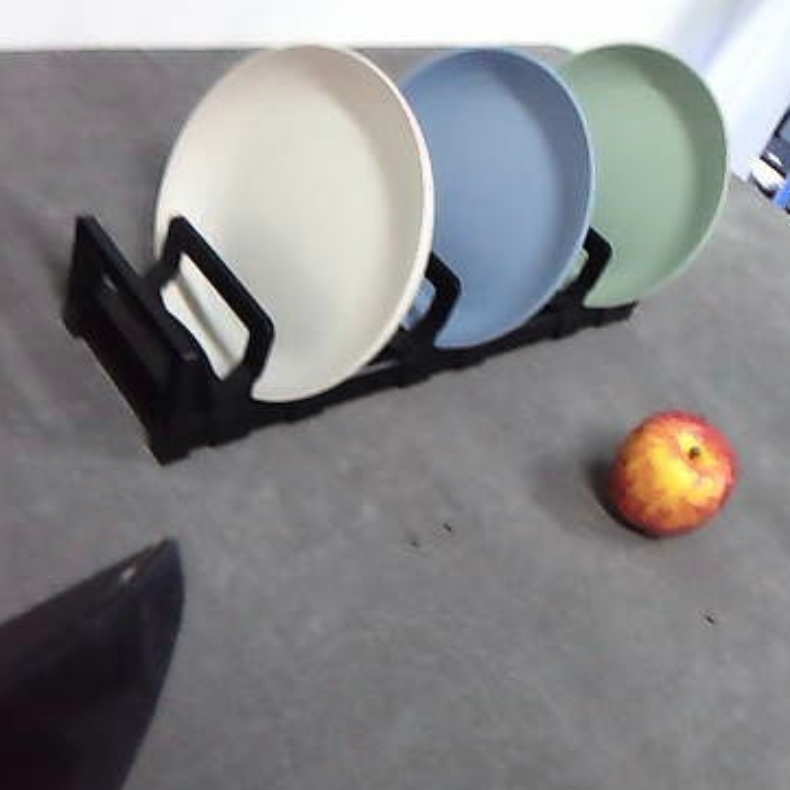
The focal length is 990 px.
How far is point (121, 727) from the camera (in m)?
0.111
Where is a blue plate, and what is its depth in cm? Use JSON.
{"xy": [500, 119], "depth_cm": 66.4}
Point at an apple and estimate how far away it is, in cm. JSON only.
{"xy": [675, 465], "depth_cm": 59.2}
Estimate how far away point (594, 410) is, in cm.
70.1
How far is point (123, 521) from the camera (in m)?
0.498
